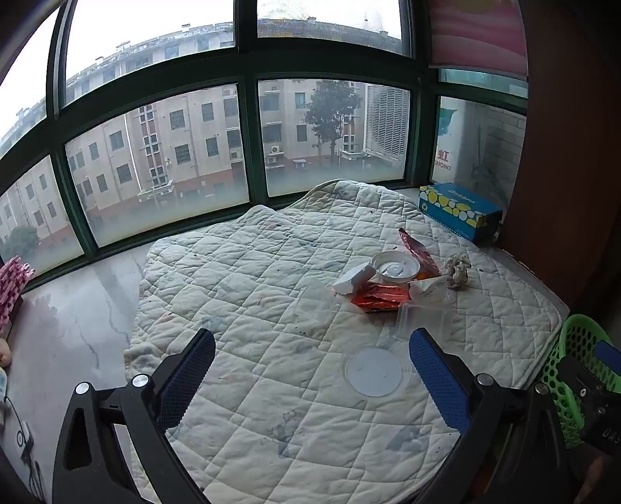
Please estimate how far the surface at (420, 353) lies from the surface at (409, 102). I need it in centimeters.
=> 93.2
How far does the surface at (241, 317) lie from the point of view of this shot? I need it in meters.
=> 0.372
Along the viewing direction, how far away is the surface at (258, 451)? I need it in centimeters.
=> 20.5
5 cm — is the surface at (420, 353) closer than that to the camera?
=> no
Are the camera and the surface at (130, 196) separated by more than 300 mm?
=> yes
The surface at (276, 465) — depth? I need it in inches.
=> 7.6
